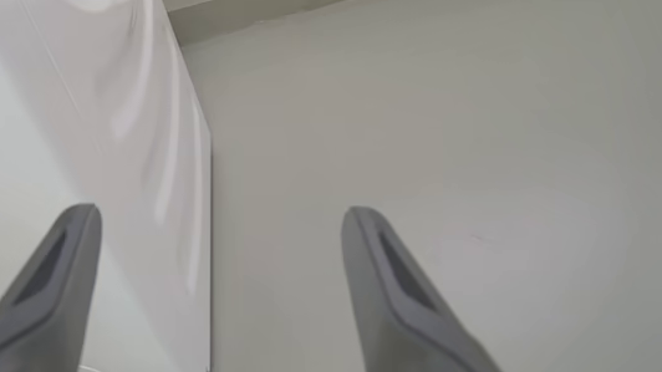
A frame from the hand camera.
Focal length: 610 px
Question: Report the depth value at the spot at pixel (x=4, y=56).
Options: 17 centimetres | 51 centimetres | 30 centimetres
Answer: 30 centimetres

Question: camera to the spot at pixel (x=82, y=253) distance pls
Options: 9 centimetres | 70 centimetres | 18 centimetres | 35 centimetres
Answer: 9 centimetres

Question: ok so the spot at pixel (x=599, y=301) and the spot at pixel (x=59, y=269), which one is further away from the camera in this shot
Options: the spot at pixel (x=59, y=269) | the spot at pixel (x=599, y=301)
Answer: the spot at pixel (x=599, y=301)

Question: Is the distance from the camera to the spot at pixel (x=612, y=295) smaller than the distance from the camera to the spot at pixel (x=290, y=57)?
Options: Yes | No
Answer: Yes

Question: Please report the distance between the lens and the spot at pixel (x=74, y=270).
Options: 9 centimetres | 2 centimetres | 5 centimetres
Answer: 9 centimetres

